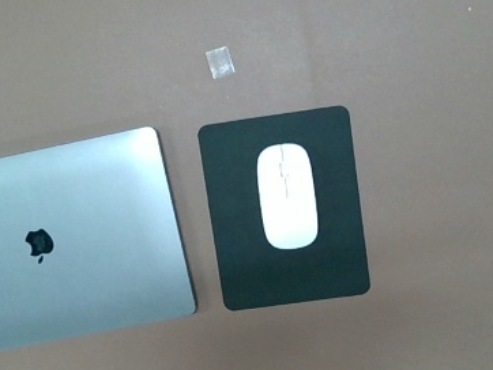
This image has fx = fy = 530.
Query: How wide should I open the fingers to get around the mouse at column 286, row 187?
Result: 6.0 cm.
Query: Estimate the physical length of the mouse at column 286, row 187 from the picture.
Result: 11.2 cm.
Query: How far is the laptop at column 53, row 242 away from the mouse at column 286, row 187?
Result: 26.2 cm.
